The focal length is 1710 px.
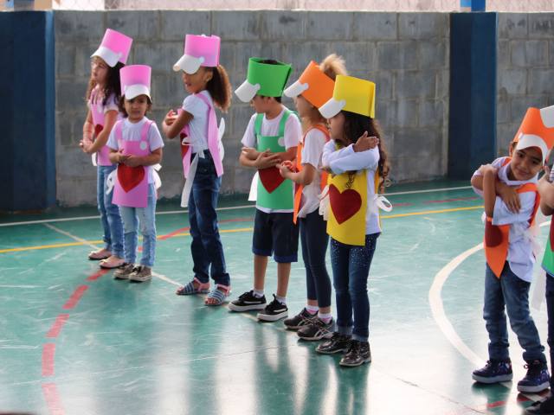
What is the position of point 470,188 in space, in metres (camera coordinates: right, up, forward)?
(2.29, 0.23, 20.25)

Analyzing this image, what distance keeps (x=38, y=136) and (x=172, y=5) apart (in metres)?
2.51

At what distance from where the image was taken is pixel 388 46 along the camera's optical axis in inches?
796

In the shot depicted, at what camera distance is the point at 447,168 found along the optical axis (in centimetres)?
2145

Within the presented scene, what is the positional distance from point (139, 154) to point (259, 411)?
460 centimetres

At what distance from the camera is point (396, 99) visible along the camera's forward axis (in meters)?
20.5

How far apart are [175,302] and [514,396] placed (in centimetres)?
360

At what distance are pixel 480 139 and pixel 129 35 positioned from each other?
5.38 m

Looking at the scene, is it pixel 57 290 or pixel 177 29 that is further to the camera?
pixel 177 29

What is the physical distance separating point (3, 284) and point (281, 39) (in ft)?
24.5

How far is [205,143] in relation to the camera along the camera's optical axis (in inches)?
444

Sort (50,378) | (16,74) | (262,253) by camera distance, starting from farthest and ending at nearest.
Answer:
(16,74) > (262,253) > (50,378)

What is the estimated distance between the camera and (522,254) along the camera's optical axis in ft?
27.1

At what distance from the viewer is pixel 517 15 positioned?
863 inches

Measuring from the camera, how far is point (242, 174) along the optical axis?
19.0 meters

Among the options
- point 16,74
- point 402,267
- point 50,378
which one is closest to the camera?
point 50,378

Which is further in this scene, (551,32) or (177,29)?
(551,32)

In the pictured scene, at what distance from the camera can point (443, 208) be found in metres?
17.6

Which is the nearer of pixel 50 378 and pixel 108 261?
pixel 50 378

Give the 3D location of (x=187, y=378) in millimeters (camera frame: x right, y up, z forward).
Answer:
(-458, -875, 8744)

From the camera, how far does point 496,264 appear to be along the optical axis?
8376mm

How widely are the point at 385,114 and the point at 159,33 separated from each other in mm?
3616

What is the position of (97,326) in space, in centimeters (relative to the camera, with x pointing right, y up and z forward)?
(-109, -72, 1039)
